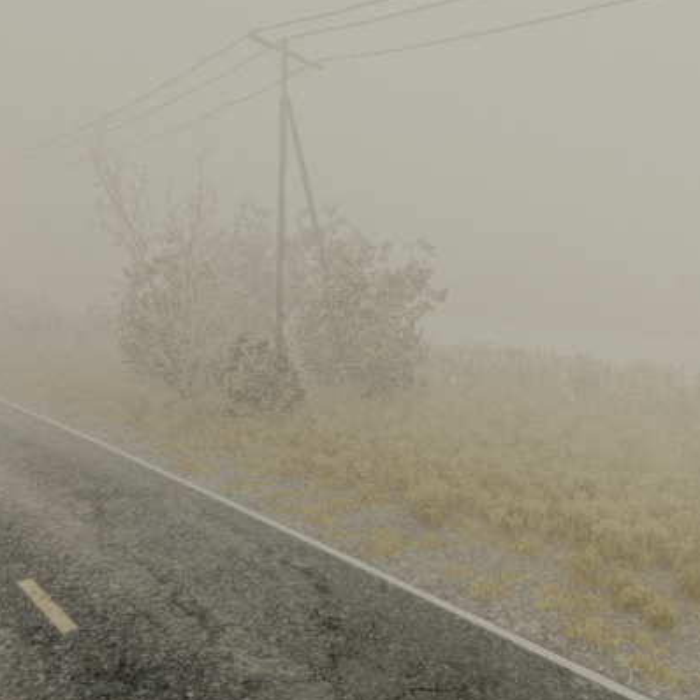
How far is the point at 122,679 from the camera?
19.9 feet

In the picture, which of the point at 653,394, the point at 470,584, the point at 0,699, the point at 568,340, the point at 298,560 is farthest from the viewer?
the point at 568,340

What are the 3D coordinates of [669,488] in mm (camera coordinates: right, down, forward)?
(7096, 3079, 11512)

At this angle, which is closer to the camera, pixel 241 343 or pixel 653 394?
pixel 241 343

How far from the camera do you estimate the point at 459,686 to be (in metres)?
5.67

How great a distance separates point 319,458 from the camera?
13.0 m

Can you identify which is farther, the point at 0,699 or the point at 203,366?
the point at 203,366

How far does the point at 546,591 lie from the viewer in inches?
306

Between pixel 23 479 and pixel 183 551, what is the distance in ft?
18.1

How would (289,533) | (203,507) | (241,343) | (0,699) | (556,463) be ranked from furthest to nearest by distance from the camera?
(241,343), (556,463), (203,507), (289,533), (0,699)

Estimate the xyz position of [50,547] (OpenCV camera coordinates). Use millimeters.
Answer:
(-4694, 3193, 9305)

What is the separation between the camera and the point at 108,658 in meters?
6.45

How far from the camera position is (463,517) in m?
10.5

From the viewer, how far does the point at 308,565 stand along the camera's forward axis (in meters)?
8.51

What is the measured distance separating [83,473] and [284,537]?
5777mm

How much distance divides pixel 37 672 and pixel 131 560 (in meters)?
2.51

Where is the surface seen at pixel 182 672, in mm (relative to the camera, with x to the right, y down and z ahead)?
(-1819, 3563, 6131)

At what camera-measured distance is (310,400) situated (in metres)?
20.4

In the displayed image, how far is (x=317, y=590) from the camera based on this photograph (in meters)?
7.77

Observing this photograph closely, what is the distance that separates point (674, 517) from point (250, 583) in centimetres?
777

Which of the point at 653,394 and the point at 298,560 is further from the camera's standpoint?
the point at 653,394
